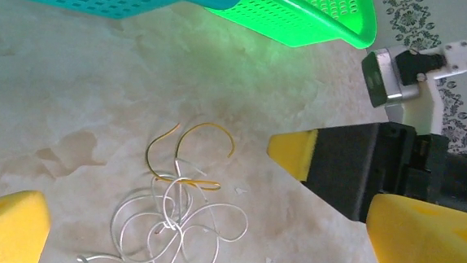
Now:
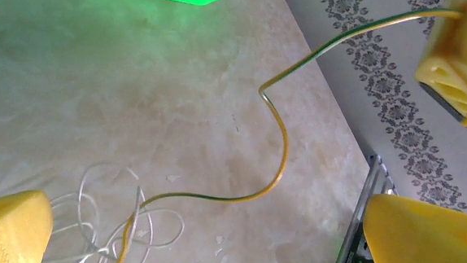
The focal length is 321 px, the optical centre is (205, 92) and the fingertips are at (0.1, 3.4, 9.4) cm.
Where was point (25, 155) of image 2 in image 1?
[137, 134]
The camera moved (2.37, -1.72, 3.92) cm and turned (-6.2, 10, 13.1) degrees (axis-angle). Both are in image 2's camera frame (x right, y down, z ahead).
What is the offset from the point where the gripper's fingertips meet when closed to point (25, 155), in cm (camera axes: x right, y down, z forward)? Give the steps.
In image 1: (137, 134)
Lens distortion: small
With the camera's turn undone = (137, 134) rotated by (6.2, -10, -13.1) degrees = (85, 122)
Parallax in x = 85 - 25 = 60 px
Pixels from centre = 85 - 205 = -120 px
Depth = (focal length * move right - pixels from centre * move ahead) / parallax = (321 * 2.37 - (-120) * 3.92) / 60 = (760.77 - (-470.4)) / 60 = 1231.17 / 60 = 20.5 cm
Right of the camera = (x - centre x) * depth / focal length = (25 - 205) * 20.5 / 321 = -11.5 cm
Down from the camera = (y - centre y) * depth / focal length = (155 - 92) * 20.5 / 321 = 4.0 cm
From the fingertips = (right, down, depth) - fingertips = (-11.5, 4.0, 20.5) - (0.1, 3.4, 9.4) = (-11.6, 0.6, 11.1) cm
Between the fingers? no
